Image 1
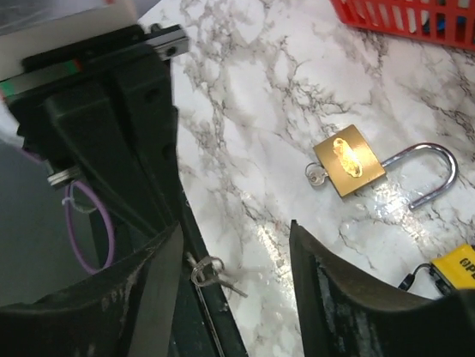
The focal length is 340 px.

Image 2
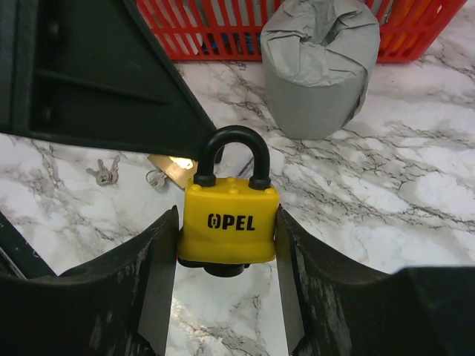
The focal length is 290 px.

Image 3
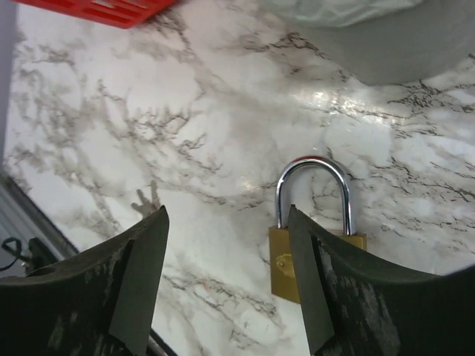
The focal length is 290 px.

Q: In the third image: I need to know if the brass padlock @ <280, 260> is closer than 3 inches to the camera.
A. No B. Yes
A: A. No
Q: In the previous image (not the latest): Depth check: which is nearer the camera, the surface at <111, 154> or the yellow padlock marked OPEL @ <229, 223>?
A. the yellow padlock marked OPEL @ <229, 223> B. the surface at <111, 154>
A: A. the yellow padlock marked OPEL @ <229, 223>
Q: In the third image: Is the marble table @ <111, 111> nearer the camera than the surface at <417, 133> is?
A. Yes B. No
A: B. No
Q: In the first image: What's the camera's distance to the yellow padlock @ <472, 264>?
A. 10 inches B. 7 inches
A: A. 10 inches
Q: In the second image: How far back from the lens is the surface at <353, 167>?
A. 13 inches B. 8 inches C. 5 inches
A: A. 13 inches
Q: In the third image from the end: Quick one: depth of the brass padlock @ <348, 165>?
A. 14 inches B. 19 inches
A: A. 14 inches
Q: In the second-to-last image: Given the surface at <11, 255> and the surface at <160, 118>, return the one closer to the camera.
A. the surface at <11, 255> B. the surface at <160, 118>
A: B. the surface at <160, 118>
